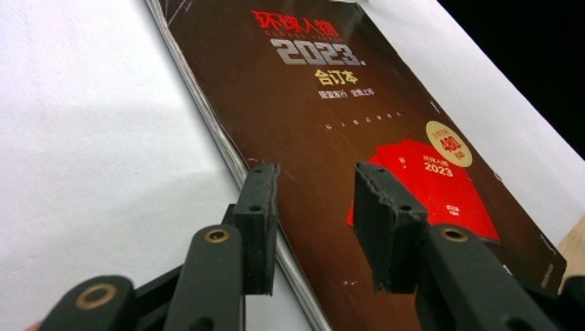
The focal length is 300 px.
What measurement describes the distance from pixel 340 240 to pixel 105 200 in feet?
0.300

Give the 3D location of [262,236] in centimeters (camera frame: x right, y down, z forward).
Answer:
(-0.7, 1.7, 7.2)

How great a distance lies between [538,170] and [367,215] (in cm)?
31.6

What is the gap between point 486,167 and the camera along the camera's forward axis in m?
0.238

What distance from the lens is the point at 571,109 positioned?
2.290 feet

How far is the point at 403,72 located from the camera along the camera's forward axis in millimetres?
268

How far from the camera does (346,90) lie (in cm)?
20.4

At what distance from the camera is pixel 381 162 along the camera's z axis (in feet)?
0.583

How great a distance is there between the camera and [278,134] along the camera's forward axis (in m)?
0.149

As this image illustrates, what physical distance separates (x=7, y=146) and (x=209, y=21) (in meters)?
0.117

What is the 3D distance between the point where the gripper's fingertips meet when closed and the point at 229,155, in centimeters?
4.0

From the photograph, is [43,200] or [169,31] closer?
[43,200]

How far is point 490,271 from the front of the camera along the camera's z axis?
5.6 centimetres

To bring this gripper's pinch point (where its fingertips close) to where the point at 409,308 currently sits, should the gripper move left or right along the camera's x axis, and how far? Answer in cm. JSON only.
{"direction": "right", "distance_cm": 3.4}

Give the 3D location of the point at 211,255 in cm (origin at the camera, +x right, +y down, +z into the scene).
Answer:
(-1.6, 1.8, 6.1)

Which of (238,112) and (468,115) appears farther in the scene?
(468,115)

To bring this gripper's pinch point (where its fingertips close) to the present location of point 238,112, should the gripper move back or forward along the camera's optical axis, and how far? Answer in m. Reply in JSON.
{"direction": "forward", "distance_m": 0.030}

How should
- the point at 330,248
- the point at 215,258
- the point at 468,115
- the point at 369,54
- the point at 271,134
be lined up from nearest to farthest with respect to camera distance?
the point at 215,258 → the point at 330,248 → the point at 271,134 → the point at 369,54 → the point at 468,115

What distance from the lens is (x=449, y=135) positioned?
0.782 ft

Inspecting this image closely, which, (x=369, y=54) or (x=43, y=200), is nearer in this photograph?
(x=43, y=200)

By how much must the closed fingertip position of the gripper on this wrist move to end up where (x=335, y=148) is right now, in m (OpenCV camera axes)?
(0.014, -0.017, 0.051)

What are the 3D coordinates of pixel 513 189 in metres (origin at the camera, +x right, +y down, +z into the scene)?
(0.189, 0.020, 0.253)

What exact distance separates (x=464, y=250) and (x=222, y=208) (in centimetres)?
8.4

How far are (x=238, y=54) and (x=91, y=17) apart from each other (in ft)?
0.232

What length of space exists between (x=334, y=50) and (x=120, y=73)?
152 millimetres

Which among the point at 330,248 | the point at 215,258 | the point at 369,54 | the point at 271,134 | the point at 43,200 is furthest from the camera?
the point at 369,54

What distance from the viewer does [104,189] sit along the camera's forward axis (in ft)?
0.333
